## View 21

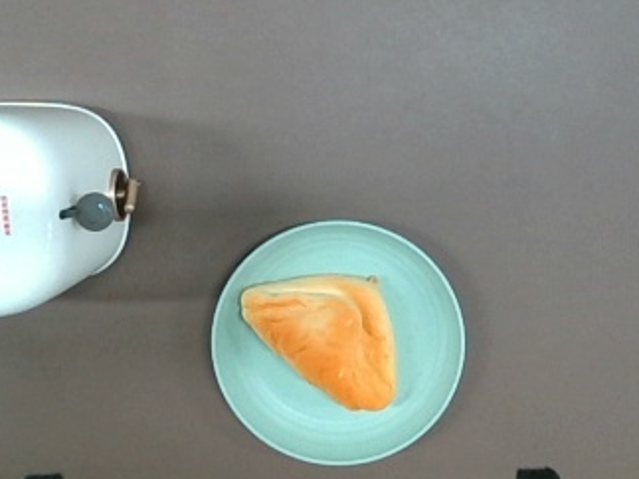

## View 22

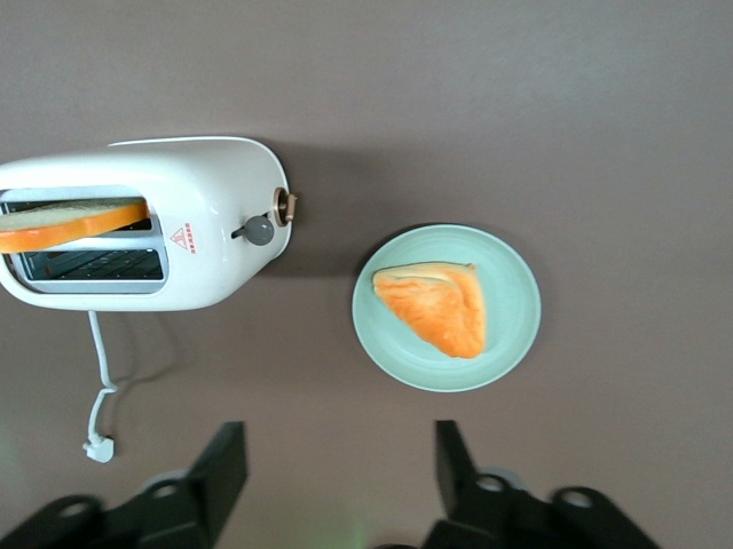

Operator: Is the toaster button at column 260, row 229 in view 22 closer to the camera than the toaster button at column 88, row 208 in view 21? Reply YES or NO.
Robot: YES
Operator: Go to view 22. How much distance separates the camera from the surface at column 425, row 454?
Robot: 57.5 cm
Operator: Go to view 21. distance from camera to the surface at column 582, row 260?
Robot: 60.9 cm
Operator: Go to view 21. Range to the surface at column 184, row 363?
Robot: 63.7 cm
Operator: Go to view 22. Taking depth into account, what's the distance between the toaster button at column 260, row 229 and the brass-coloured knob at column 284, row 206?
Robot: 9.4 cm
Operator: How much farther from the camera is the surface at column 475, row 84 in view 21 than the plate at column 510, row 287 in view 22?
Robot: 11.7 cm
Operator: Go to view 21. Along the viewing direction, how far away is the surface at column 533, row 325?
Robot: 62.0 cm
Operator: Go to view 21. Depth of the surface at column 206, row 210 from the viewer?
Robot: 61.4 cm
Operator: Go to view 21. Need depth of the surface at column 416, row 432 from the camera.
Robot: 61.9 cm
